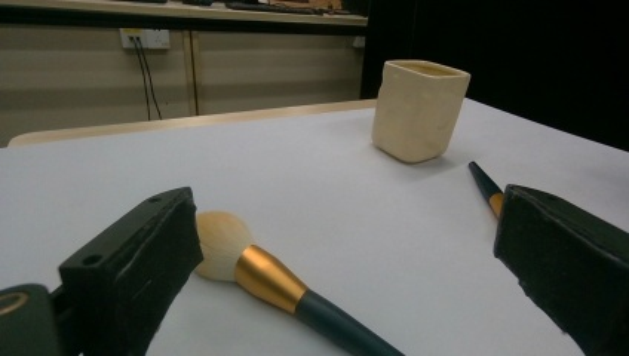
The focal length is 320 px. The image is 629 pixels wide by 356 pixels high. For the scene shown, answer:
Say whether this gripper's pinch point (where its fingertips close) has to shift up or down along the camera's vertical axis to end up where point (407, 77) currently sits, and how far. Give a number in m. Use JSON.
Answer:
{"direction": "up", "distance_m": 0.119}

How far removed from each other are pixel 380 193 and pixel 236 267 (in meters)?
0.181

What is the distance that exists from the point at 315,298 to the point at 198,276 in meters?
0.085

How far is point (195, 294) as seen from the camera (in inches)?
8.11

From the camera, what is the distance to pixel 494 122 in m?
0.578

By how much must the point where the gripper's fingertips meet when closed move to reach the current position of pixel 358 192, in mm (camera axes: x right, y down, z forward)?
(35, 7, 217)

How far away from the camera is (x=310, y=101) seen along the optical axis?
1.847 m

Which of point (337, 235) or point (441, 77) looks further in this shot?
point (441, 77)

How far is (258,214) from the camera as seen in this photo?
0.284 metres

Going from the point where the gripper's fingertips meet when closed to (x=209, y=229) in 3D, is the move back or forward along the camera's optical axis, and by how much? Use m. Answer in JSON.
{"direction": "forward", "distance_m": 0.097}

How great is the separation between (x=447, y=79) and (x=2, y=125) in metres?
1.488

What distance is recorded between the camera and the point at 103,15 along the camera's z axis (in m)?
0.858

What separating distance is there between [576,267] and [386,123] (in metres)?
0.341

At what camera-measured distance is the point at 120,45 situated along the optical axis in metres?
1.214

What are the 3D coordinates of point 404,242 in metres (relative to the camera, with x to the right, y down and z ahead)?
(0.075, 0.054, 0.270)

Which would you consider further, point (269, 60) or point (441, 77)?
point (269, 60)

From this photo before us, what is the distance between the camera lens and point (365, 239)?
0.268 meters

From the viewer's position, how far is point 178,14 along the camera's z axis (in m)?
0.979

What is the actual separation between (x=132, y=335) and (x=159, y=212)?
2.6cm

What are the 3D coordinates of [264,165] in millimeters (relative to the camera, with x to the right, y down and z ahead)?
(-56, -15, 361)

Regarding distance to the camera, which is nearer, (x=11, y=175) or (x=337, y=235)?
(x=337, y=235)

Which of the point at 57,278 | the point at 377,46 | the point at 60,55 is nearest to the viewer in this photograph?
the point at 57,278

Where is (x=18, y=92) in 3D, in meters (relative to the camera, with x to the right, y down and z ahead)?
(-1.039, -0.301, 1.122)

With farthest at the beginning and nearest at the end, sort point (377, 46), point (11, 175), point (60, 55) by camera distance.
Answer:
point (377, 46)
point (60, 55)
point (11, 175)

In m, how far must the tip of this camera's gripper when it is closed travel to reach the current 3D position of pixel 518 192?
0.053

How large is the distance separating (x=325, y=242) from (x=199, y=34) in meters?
1.387

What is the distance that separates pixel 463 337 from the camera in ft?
0.649
